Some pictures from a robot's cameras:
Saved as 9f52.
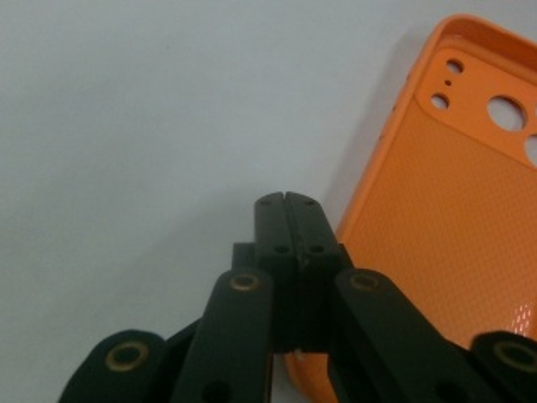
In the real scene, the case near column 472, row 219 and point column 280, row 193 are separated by 7 cm, point to point.
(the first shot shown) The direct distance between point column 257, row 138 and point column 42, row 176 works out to 7 cm.
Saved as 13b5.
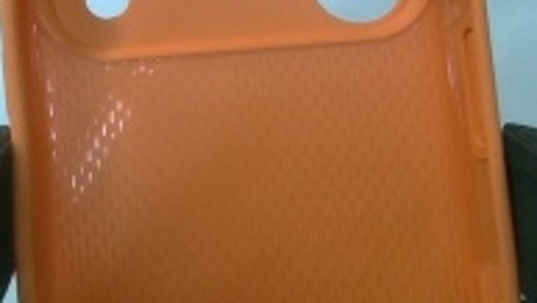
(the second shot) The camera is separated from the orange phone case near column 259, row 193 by 9 cm.
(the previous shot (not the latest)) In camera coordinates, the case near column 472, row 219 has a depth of 12 cm.
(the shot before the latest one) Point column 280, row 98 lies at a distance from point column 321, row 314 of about 9 cm.
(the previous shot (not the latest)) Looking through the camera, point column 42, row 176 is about 11 cm away.
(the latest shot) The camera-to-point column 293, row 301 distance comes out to 9 cm.
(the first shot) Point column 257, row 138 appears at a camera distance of 13 cm.
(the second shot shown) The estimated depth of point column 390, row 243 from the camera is 9 cm.
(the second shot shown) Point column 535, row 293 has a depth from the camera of 9 cm.
